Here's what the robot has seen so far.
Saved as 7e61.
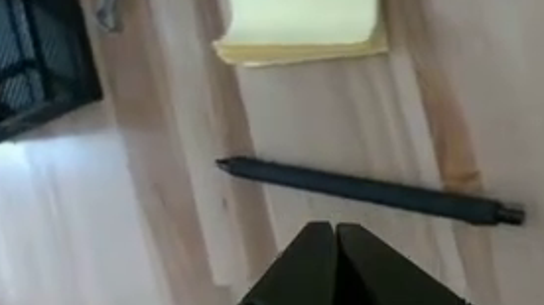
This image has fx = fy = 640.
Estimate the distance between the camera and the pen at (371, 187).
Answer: 269 mm
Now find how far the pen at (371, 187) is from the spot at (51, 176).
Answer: 220 mm
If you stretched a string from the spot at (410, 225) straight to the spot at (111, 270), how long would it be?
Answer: 191 mm
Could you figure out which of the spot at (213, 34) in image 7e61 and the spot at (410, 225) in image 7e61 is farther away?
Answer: the spot at (213, 34) in image 7e61
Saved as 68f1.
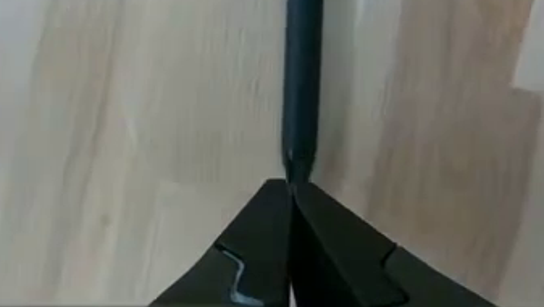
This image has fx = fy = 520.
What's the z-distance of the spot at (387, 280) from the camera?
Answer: 66 mm
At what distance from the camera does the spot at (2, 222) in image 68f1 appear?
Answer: 153 mm
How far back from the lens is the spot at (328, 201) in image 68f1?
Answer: 93 mm
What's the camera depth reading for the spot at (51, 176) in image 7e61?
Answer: 398 mm
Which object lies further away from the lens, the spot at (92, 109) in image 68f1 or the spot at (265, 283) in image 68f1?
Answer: the spot at (92, 109) in image 68f1
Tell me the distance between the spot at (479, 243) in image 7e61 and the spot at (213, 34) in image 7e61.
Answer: 158 mm
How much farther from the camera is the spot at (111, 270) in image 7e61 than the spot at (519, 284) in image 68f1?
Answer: 224 mm
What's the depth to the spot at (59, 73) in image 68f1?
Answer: 148 mm
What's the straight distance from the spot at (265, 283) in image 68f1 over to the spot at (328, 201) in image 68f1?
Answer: 31 mm
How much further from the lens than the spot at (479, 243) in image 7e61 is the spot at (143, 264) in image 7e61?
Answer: 110 mm
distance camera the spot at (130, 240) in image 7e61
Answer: 363 mm
